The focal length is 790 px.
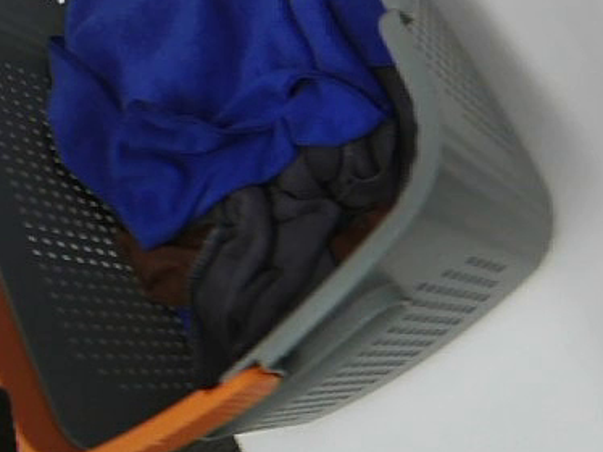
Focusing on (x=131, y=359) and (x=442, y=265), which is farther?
(x=131, y=359)

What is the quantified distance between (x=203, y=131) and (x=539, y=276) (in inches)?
8.41

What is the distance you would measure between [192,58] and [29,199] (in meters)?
0.133

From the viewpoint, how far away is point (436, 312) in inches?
15.27

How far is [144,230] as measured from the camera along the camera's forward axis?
49.8 cm

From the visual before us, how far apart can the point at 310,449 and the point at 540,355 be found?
16.1 cm

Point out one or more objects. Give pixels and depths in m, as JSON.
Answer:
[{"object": "grey basket", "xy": [465, 202], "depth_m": 0.319}, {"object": "deep blue towel", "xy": [213, 49], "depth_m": 0.508}]

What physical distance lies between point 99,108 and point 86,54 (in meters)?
0.046

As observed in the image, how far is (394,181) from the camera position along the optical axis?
0.451 metres

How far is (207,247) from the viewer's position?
0.492 metres

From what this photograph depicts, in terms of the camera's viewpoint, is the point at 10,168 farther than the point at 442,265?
Yes

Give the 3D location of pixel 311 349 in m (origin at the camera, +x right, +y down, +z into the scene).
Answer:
(0.004, 0.051, 0.326)

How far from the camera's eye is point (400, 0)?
12.38 inches

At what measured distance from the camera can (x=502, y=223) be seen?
1.181ft

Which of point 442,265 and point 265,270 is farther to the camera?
point 265,270

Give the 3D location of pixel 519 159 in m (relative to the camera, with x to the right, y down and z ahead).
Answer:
(0.115, -0.035, 0.415)

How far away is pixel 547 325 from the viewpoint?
1.419ft

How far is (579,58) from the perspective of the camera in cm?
44.8
